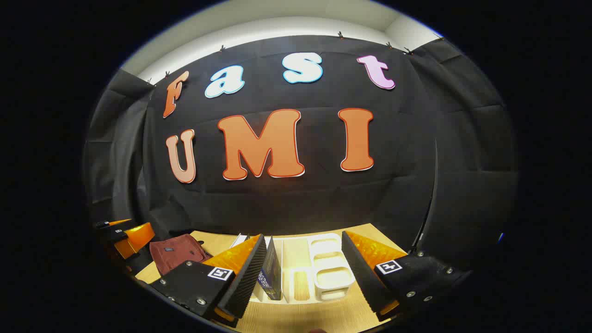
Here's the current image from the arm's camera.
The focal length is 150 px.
distance from camera to point (x=346, y=211) - 68.1 cm
sensor-to-point (x=391, y=74) distance - 51.1 cm
straight-line distance point (x=346, y=211) to point (x=340, y=151) - 33.4 cm
depth diff point (x=307, y=228) - point (x=290, y=62) - 19.0 cm
